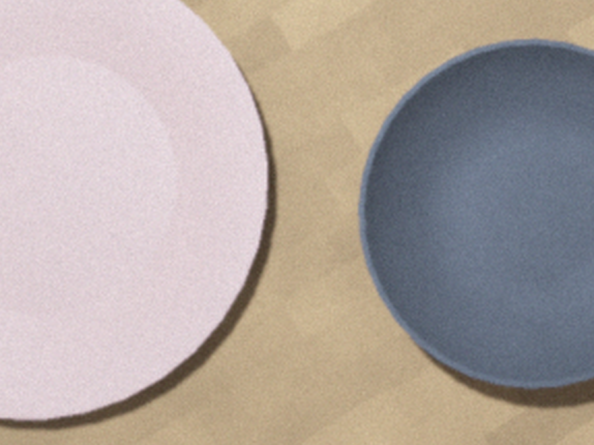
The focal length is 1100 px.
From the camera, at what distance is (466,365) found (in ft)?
1.763

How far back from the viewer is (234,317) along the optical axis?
0.591m

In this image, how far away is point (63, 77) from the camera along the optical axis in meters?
0.602

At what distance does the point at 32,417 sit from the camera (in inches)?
22.91

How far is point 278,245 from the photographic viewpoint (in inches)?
23.17

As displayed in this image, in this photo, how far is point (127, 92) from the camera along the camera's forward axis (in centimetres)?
59.7

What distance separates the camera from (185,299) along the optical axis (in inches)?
22.85
